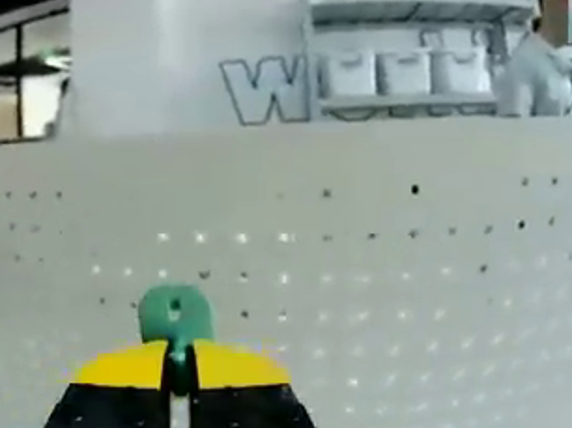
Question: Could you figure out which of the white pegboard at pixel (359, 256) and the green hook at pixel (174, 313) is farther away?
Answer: The white pegboard.

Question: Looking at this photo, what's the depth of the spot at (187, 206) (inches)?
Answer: Roughly 9.3 inches.

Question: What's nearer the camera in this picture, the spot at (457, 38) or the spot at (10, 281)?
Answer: The spot at (10, 281).

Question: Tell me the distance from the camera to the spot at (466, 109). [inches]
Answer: Roughly 95.2 inches.

